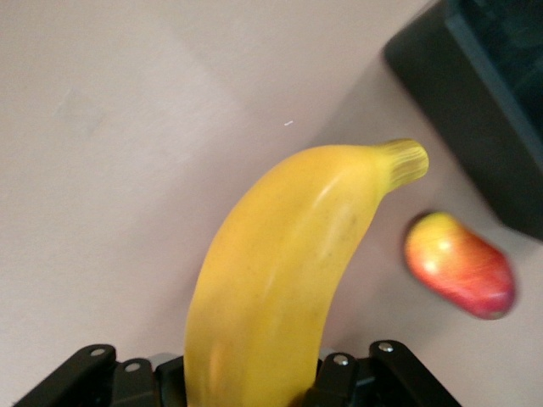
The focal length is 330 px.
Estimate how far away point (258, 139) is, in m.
0.273
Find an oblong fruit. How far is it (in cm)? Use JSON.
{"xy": [460, 265], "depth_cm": 26.8}
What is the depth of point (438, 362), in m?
0.345
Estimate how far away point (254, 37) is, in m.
0.258
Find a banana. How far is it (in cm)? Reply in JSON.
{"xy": [280, 281], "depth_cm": 9.3}
